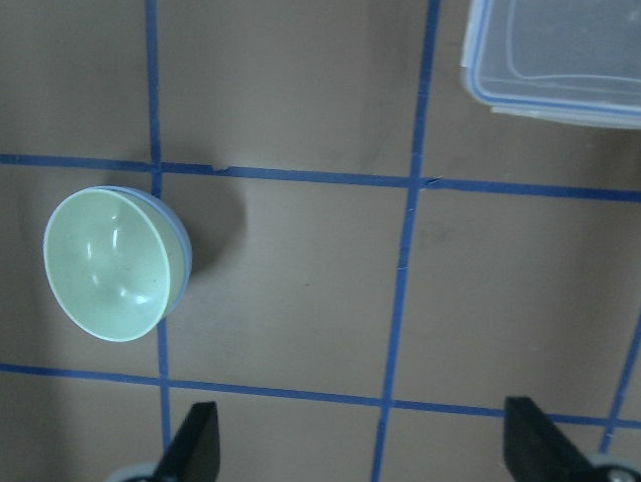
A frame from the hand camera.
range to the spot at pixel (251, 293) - 478 mm
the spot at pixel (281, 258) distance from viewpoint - 465 mm
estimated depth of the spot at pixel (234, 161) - 442 mm
